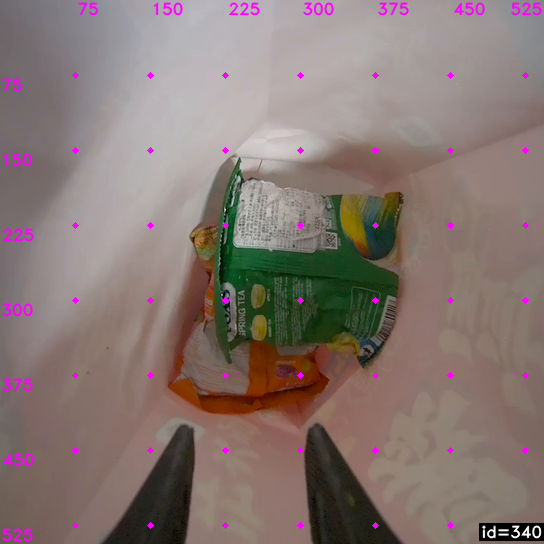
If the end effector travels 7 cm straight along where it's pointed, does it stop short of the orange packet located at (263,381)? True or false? True.
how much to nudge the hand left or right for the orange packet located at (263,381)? Right by 1.3 cm.
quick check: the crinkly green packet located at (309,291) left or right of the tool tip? Right.
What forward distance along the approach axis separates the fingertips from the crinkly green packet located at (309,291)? 12.3 cm.
